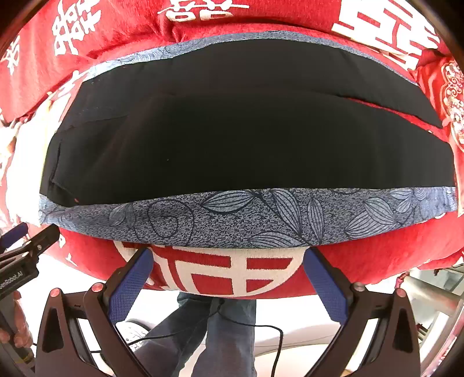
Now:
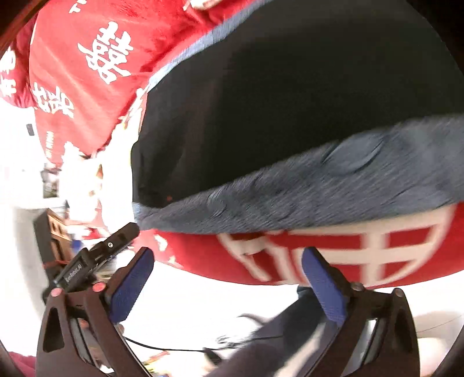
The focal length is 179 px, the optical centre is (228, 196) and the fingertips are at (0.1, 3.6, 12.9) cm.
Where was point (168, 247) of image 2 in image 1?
[66, 245]
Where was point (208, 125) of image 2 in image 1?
[131, 144]
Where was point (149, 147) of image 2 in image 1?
[69, 143]
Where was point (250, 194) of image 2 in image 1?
[146, 214]
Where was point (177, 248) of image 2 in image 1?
[75, 247]
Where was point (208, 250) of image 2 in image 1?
[103, 253]
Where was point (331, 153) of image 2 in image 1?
[212, 197]
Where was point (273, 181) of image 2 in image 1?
[165, 208]
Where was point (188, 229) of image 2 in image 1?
[89, 232]
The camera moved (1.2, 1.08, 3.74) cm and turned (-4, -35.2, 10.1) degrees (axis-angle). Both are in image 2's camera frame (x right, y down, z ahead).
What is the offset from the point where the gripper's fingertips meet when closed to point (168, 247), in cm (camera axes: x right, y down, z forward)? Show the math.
Same point in image 1: (66, 245)
Lens distortion: too large to triangulate
Depth ≈ 29.6 cm
Right of the camera ≈ -10.6 cm
Down from the camera ≈ 9.0 cm
From the fingertips = (right, down, depth) − fingertips = (-10.6, 9.0, 29.6) − (0.1, 3.6, 12.9) = (-10.7, 5.4, 16.7) cm
Is that point where the fingertips would close? no
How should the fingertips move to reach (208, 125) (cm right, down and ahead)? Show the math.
Same point in image 1: (131, 144)
Lens distortion: too large to triangulate
Depth ≈ 18.0 cm
Right of the camera ≈ -2.1 cm
Down from the camera ≈ -7.7 cm
From the fingertips = (right, down, depth) − fingertips = (-2.1, -7.7, 18.0) − (0.1, 3.6, 12.9) = (-2.2, -11.3, 5.1) cm
Is that point where the fingertips would close? no
